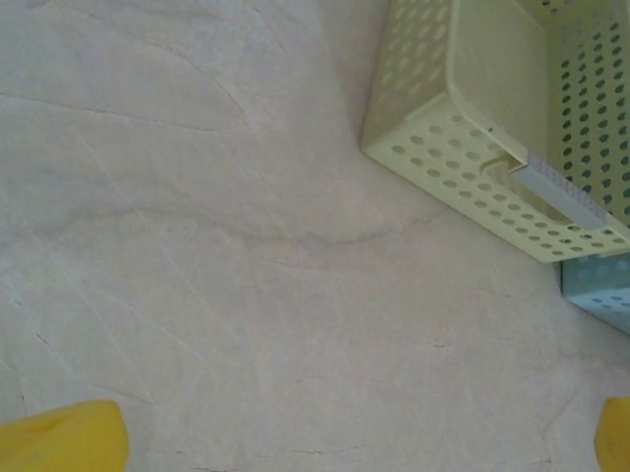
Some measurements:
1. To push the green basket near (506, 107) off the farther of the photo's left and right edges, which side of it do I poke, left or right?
right
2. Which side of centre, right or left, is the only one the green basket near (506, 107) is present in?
right
